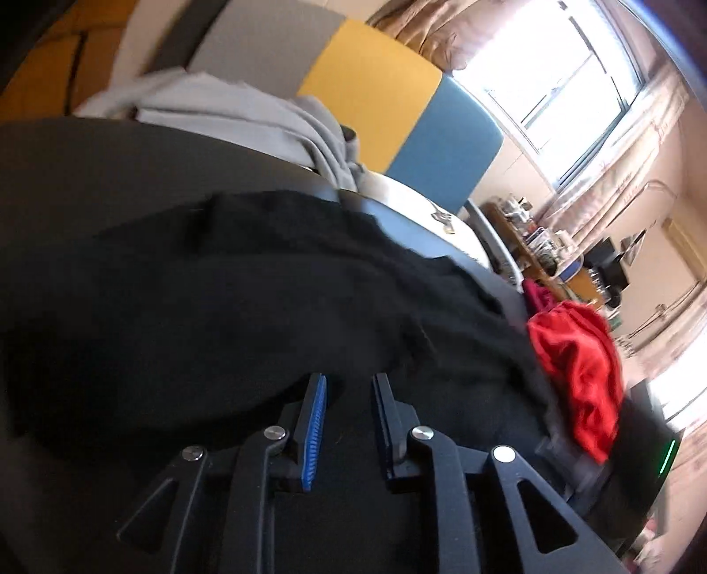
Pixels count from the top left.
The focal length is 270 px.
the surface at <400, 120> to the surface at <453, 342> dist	82.2 centimeters.
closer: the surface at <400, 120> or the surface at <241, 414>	The surface at <241, 414>.
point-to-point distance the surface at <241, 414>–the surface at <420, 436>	8.7 centimeters.
